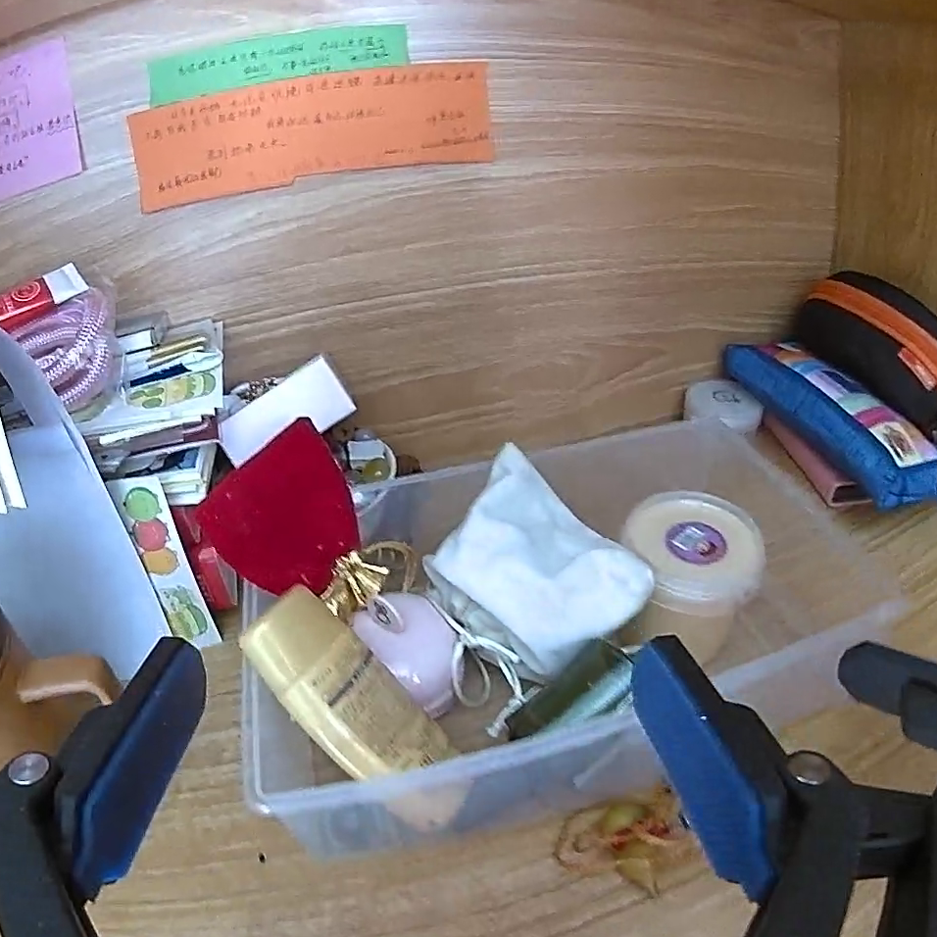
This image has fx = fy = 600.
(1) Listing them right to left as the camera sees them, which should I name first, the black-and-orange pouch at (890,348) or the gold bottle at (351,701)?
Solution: the black-and-orange pouch
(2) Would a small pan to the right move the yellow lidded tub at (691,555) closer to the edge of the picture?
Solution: no
